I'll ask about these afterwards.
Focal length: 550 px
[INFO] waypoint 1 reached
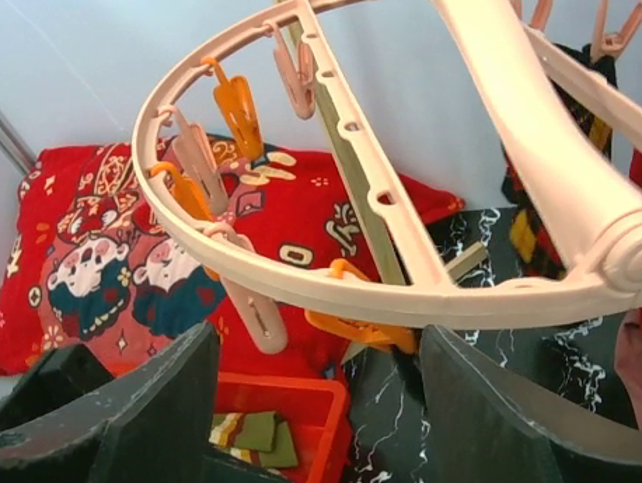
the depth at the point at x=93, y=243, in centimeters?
78.3

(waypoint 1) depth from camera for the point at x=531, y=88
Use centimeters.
20.3

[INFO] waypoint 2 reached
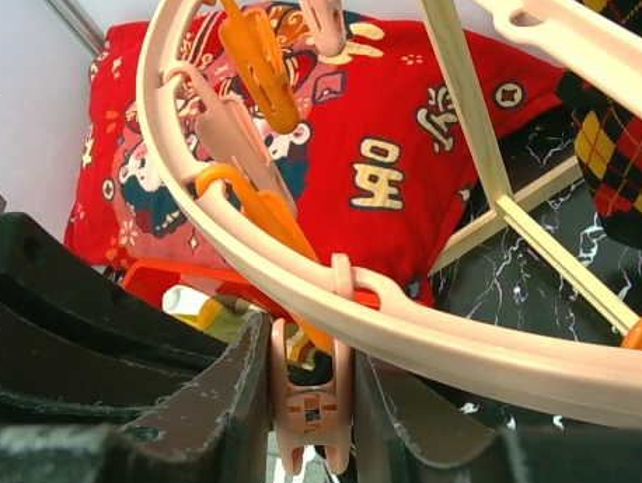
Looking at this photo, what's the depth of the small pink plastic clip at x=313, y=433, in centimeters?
12.1

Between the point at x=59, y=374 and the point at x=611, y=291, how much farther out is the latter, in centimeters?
36.5

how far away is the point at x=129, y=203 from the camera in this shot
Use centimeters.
76.6

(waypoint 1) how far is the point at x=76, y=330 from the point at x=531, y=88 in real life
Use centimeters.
73.7

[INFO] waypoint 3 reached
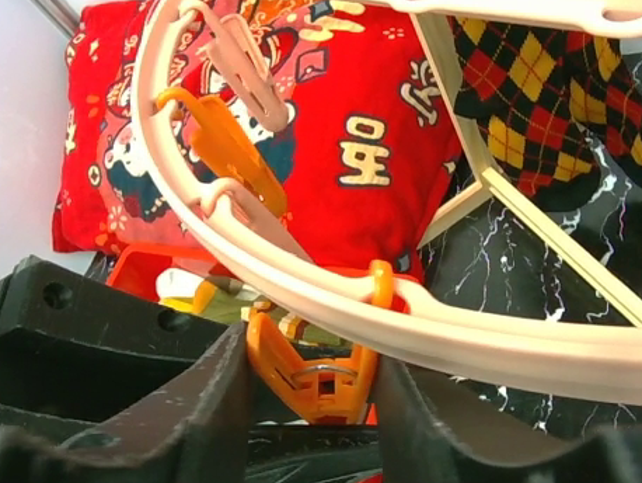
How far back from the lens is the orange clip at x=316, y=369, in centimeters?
14.8

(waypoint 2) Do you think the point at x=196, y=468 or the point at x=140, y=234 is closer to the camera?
point at x=196, y=468

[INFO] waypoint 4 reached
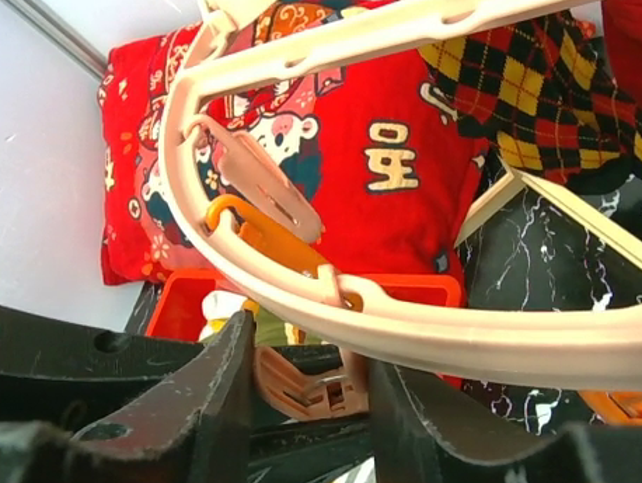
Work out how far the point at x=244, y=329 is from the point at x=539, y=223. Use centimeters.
50.2

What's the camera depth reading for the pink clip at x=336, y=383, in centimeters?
15.5

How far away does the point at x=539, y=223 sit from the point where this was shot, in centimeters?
57.1

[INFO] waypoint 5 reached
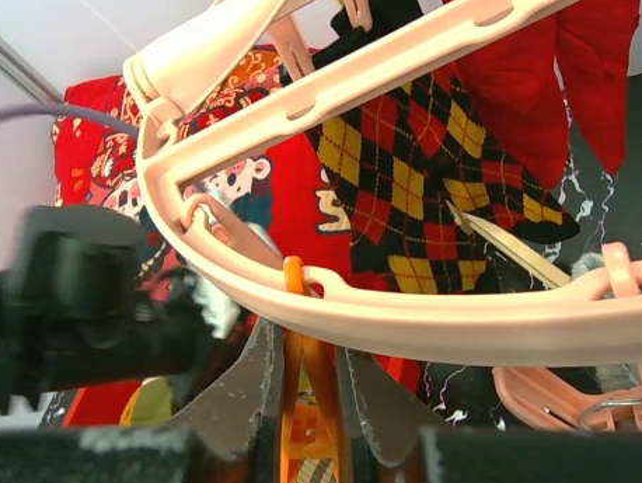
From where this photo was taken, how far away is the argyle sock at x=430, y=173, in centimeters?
42.3

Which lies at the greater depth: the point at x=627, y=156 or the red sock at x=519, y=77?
point at x=627, y=156

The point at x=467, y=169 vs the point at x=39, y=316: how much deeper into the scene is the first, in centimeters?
11.7

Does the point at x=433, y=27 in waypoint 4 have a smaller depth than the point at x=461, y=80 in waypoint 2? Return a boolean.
true

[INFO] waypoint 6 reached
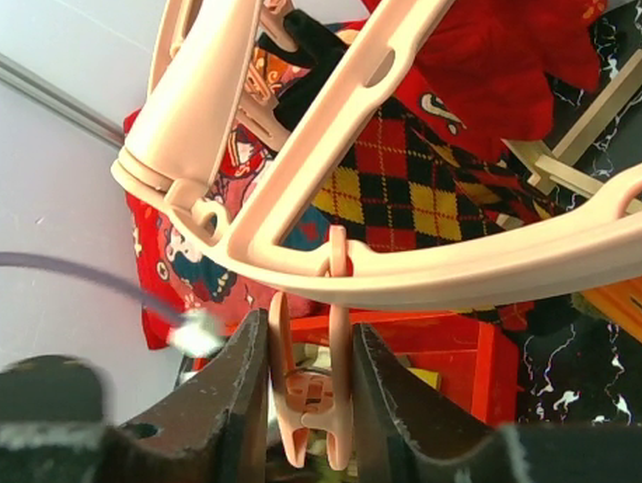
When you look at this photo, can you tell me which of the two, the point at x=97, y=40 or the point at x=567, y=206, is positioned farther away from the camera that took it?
point at x=97, y=40

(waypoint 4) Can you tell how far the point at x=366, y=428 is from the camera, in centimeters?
15.5

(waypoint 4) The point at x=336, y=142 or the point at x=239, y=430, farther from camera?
point at x=336, y=142

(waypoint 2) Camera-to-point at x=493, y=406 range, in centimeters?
49.0

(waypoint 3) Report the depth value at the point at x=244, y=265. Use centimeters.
13.3

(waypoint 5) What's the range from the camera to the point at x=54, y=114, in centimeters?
93.3

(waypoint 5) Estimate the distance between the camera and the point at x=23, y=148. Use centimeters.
89.6

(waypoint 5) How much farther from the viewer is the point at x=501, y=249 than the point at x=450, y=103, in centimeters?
17.1

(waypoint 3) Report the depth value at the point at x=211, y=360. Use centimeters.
11.1

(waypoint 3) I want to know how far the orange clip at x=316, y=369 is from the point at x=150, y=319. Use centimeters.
5.2

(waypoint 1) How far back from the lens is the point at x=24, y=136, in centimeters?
95.7

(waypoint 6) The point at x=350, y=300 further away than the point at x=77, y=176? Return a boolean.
false

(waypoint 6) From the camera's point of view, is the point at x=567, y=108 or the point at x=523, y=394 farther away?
point at x=567, y=108

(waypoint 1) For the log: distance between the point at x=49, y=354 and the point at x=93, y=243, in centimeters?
59.7

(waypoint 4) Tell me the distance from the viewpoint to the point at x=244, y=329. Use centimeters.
13.4

